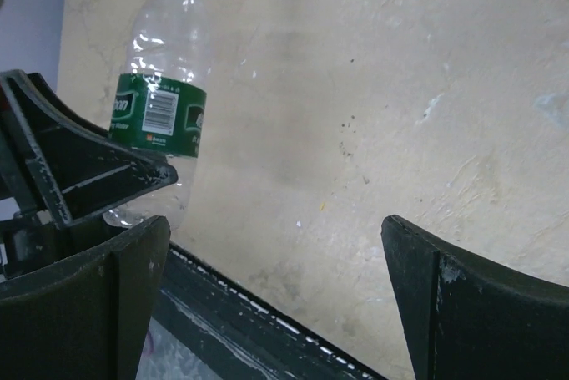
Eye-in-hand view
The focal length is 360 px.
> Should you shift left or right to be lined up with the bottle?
left
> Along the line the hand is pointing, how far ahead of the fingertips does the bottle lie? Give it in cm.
13.3
